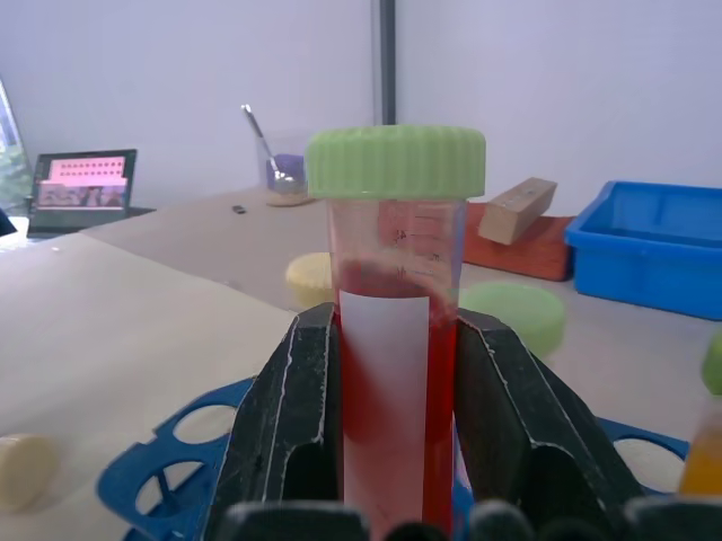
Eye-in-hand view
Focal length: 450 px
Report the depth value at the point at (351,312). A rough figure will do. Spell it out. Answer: eight centimetres
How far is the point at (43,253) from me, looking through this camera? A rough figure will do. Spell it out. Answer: fifty-six centimetres
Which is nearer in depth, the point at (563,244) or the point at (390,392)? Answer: the point at (390,392)
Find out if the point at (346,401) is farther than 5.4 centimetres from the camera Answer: yep
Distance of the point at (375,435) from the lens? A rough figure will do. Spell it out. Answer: eight centimetres
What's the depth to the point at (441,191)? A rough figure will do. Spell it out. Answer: seven centimetres
